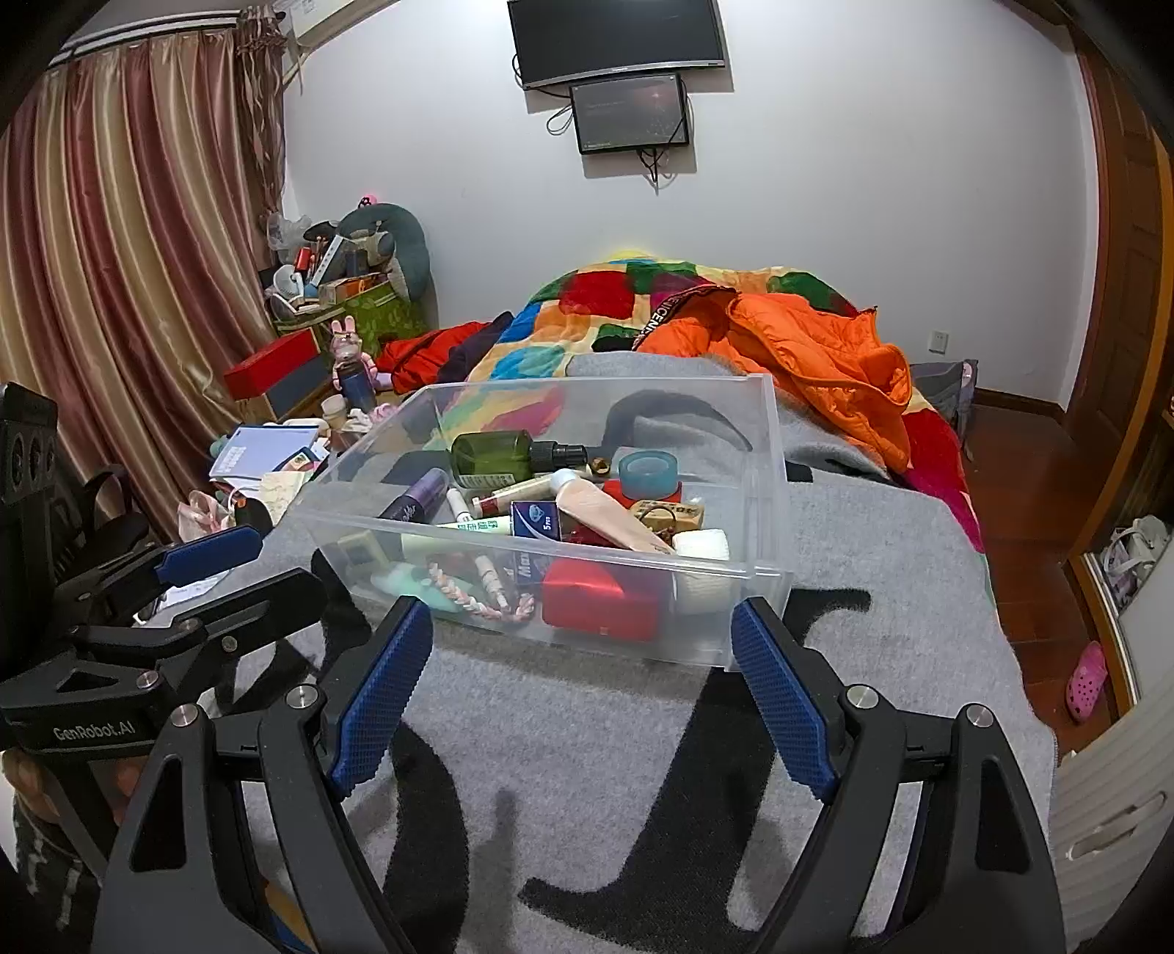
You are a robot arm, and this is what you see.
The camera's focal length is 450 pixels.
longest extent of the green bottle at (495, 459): 97 mm
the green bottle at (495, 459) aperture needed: 36 mm
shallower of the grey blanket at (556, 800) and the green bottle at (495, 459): the grey blanket
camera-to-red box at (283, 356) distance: 1065 mm
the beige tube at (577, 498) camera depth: 266 mm
